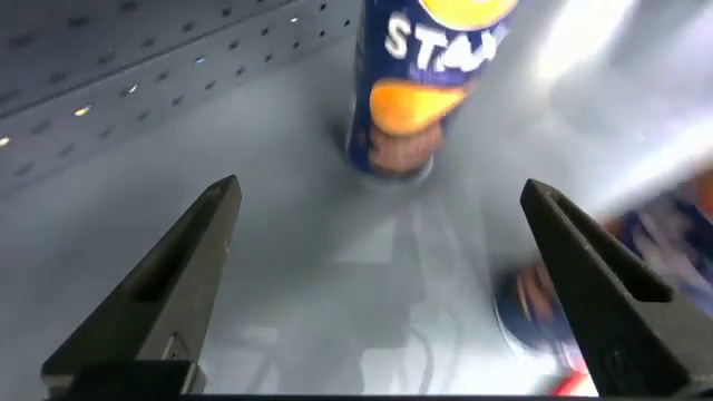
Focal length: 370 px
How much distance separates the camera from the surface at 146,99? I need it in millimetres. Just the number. 247
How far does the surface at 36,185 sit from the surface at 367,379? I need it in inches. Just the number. 9.8
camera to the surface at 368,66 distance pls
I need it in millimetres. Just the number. 171
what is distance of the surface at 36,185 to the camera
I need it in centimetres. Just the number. 24.1
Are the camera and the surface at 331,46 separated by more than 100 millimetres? Yes.
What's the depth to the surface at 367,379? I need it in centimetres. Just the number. 20.0
